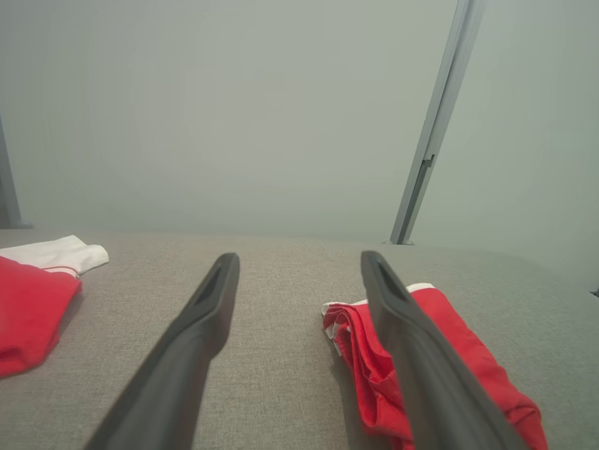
- the surface at <498, 389>–the surface at <113, 302> distance: 35.2 cm.
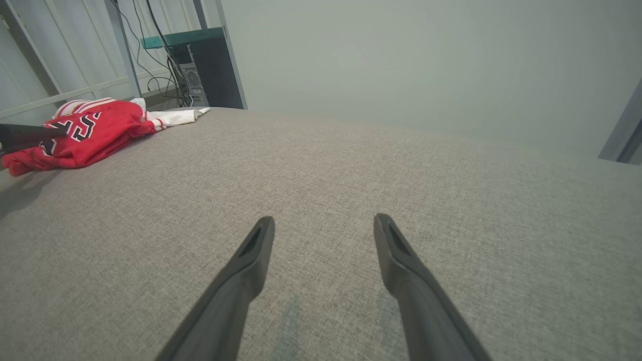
- the garment near <85, 132>–the surface at <500, 39> distance: 68.6 cm.
